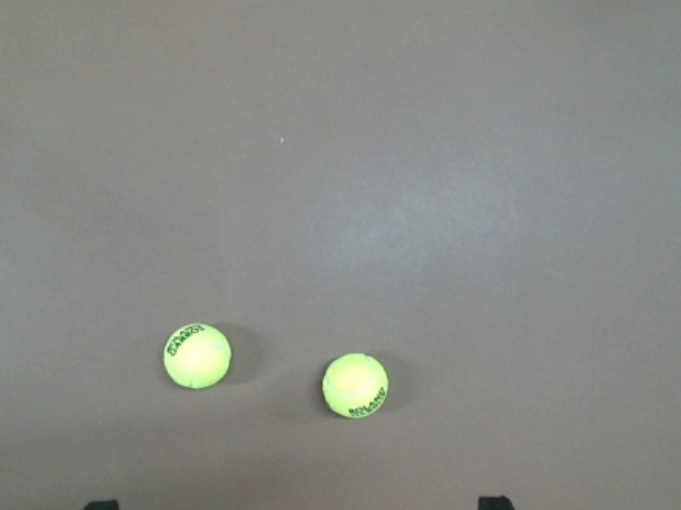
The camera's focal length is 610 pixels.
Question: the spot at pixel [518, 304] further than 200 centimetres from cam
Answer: No.

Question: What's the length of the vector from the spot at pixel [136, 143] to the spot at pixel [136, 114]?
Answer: 3.2 centimetres.

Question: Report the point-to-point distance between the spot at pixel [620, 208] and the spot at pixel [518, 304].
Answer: 15.8 centimetres.

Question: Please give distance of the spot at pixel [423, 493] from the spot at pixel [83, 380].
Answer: 39.6 centimetres.

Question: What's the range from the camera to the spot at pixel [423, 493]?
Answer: 65.8 centimetres.

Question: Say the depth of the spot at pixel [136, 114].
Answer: 68.1 centimetres.

